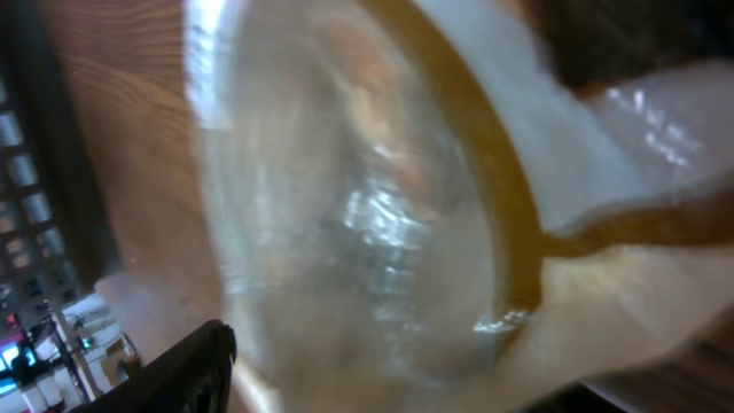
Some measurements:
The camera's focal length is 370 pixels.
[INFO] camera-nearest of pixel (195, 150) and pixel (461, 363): pixel (461, 363)
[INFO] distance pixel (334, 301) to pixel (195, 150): 11 cm
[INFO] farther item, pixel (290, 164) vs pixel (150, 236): pixel (150, 236)
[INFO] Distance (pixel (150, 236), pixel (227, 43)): 22 cm
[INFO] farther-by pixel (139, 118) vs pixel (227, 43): 9 cm
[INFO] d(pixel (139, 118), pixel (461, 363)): 24 cm
